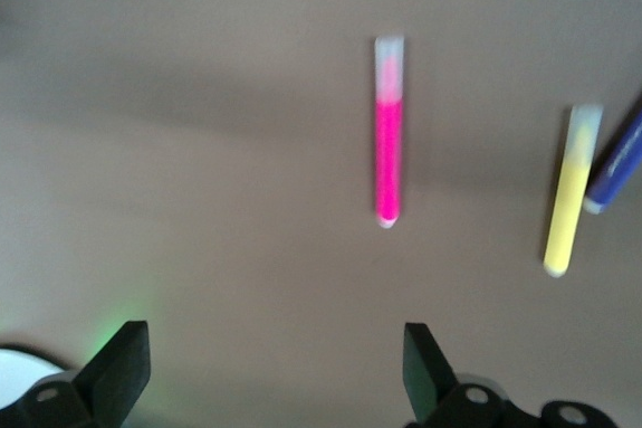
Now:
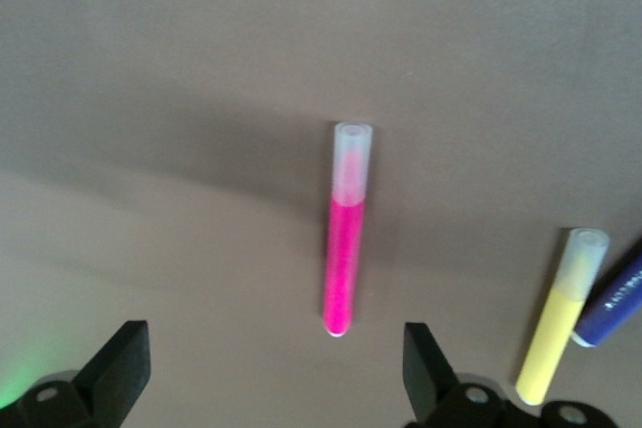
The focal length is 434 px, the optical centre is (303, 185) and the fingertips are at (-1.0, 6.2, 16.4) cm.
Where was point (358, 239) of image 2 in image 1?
[400, 135]
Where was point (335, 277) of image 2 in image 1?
[384, 170]
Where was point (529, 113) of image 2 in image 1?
[526, 10]
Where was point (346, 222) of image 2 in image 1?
[389, 119]
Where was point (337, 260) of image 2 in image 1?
[384, 154]
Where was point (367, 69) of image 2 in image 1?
out of view
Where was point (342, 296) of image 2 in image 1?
[390, 187]
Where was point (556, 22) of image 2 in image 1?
out of view
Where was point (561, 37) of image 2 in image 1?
out of view
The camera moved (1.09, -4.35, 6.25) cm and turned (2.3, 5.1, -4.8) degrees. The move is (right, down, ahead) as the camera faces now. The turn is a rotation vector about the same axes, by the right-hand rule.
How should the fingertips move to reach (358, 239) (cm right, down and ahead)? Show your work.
Match in image 1: (400, 135)
Lens distortion: small
Without the rotation = (400, 135) rotated by (-2.3, -5.1, 4.8) degrees = (363, 160)
Disparity in y = 160 − 239 = -79 px
Pixels from centre = 160 − 185 = -25 px
Depth = (focal length × move down − pixels from centre × move ahead) ÷ disparity = (434 × (-4.35) − (-25) × 6.25) ÷ (-79) = (-1887.9 − (-156.25)) ÷ (-79) = -1731.65 ÷ (-79) = 21.9 cm
Right of the camera = (x − centre x) × depth ÷ focal length = (358 − 303) × 21.9 ÷ 434 = 2.8 cm
Down from the camera = (y − centre y) × depth ÷ focal length = (239 − 185) × 21.9 ÷ 434 = 2.7 cm
Offset = (right, down, depth) − fingertips = (2.8, 2.7, 21.9) − (-1.0, 6.2, 16.4) = (3.8, -3.5, 5.5) cm
Between the fingers? no
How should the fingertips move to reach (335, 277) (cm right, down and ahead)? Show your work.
Match in image 1: (384, 170)
Lens distortion: small
Without the rotation = (384, 170) rotated by (-2.3, -5.1, 4.8) degrees = (345, 193)
Disparity in y = 193 − 277 = -84 px
Pixels from centre = 193 − 185 = 8 px
Depth = (focal length × move down − pixels from centre × move ahead) ÷ disparity = (434 × (-4.35) − 8 × 6.25) ÷ (-84) = (-1887.9 − 50) ÷ (-84) = -1937.9 ÷ (-84) = 23.1 cm
Right of the camera = (x − centre x) × depth ÷ focal length = (335 − 303) × 23.1 ÷ 434 = 1.7 cm
Down from the camera = (y − centre y) × depth ÷ focal length = (277 − 185) × 23.1 ÷ 434 = 4.9 cm
Offset = (right, down, depth) − fingertips = (1.7, 4.9, 23.1) − (-1.0, 6.2, 16.4) = (2.7, -1.3, 6.7) cm
Between the fingers? no
